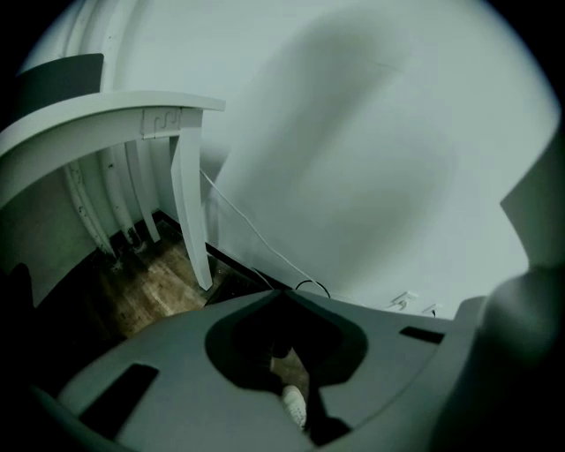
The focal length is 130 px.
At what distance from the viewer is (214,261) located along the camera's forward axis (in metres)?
0.710

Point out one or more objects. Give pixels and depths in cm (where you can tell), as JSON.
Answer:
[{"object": "white table", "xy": [106, 119]}, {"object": "cable", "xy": [256, 231]}, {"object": "slim leg", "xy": [191, 220], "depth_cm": 30.8}]

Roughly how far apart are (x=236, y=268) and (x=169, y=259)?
0.405 meters

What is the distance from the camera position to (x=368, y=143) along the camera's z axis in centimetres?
25.6

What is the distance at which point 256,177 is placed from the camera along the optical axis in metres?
0.400

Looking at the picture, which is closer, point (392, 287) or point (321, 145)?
point (321, 145)

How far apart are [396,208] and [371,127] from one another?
0.224 m

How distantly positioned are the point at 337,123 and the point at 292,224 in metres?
0.321

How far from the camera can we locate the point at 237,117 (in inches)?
12.41

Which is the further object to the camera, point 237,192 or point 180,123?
point 237,192

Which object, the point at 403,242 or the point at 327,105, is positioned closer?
the point at 327,105

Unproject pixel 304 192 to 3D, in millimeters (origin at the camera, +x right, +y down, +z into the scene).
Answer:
(56, -97, 378)

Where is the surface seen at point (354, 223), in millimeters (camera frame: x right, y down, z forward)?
(209, -7, 375)

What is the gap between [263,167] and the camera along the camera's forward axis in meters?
0.375

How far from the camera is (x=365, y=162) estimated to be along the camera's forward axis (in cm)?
28.2

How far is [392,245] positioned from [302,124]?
448 millimetres

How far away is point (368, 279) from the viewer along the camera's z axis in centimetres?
46.3

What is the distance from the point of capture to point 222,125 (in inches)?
13.35
